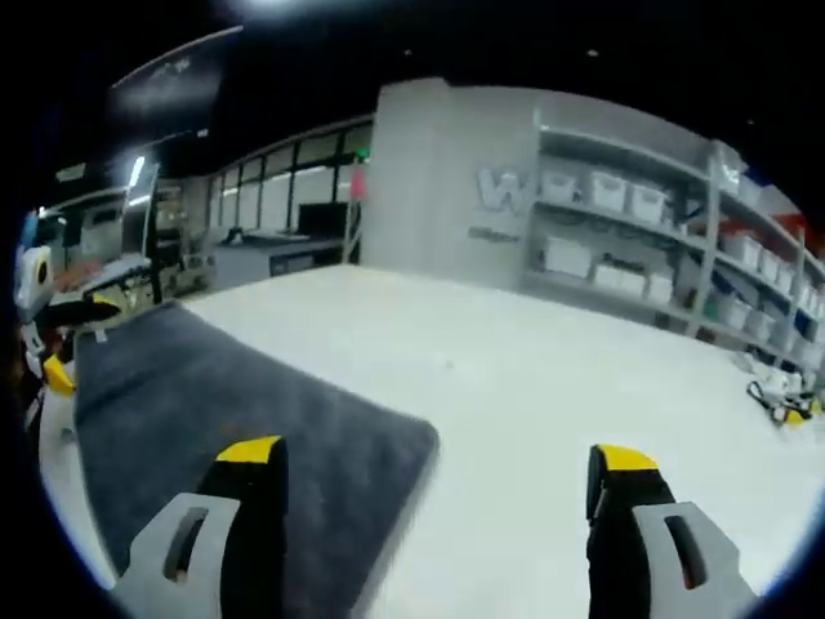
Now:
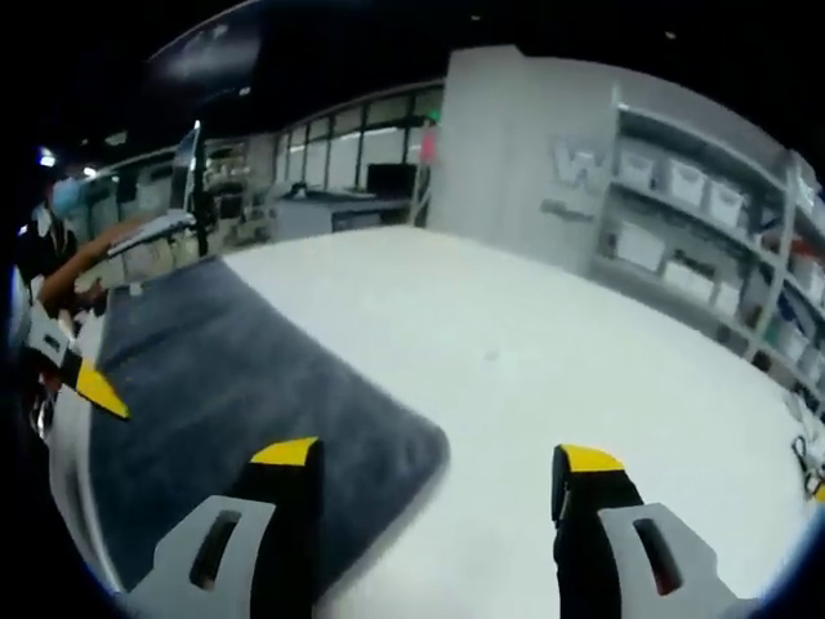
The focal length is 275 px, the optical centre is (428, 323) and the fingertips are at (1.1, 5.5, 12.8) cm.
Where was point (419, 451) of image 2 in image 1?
[414, 441]
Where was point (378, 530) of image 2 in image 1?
[392, 518]
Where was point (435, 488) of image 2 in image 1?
[433, 468]
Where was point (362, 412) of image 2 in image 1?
[358, 420]
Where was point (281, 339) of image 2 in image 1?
[268, 370]
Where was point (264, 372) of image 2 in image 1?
[259, 400]
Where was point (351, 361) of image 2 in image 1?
[333, 381]
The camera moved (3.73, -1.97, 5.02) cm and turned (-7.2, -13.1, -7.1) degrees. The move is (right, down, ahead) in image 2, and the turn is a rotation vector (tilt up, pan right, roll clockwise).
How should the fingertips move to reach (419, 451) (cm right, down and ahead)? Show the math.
Match in image 1: (414, 441)
Lens distortion: small
With the camera's turn undone = (414, 441) rotated by (7.2, 13.1, 7.1) degrees = (465, 404)
Parallax in y = 404 - 451 = -47 px
Pixels from centre = 404 - 323 = 81 px
Depth = (focal length × move down - pixels from centre × move ahead) / parallax = (275 × (-1.97) - 81 × 5.02) / (-47) = (-541.75 - 406.62) / (-47) = -948.37 / (-47) = 20.2 cm
Right of the camera ≈ -0.7 cm
Down from the camera ≈ 10.2 cm
From the fingertips = (right, down, depth) - fingertips = (-0.7, 10.2, 20.2) - (1.1, 5.5, 12.8) = (-1.8, 4.7, 7.4) cm
Would closing now pinch that exact spot? no
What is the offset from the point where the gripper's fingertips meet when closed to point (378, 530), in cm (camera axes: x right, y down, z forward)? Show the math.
Match in image 1: (392, 518)
Lens distortion: too large to triangulate
Estimated depth ≈ 13.5 cm
Right of the camera ≈ -3.2 cm
Down from the camera ≈ 13.1 cm
From the fingertips = (right, down, depth) - fingertips = (-3.2, 13.1, 13.5) - (1.1, 5.5, 12.8) = (-4.3, 7.6, 0.7) cm
Would closing now pinch that exact spot? no
